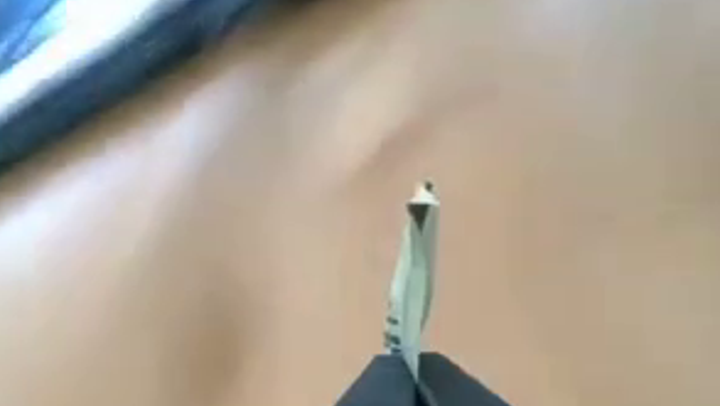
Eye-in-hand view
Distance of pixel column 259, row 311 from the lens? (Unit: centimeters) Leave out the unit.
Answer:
38
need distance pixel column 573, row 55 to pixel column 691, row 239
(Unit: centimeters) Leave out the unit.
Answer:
13
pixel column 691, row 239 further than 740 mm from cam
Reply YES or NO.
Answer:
NO
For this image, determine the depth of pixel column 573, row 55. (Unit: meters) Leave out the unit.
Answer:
0.40
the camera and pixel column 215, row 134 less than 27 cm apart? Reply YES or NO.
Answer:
NO
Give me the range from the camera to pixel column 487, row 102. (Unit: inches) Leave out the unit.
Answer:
16
